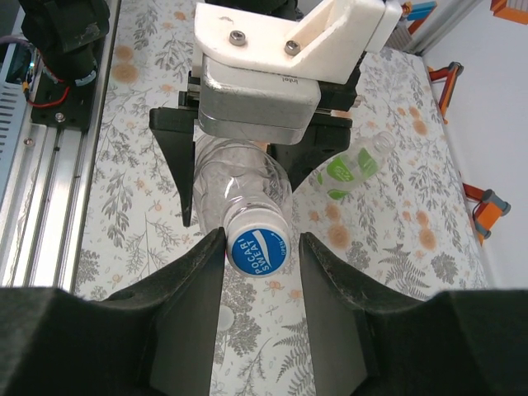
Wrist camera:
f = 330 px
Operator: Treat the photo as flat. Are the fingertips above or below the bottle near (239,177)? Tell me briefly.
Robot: The fingertips appear below the bottle near (239,177) in the photo.
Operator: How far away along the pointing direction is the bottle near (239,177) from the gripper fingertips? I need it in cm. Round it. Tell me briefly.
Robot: 4 cm from the fingertips.
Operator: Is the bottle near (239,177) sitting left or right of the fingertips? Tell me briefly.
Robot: Pretty sure it's left.
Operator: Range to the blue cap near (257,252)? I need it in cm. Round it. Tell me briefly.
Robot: That's 14 cm.
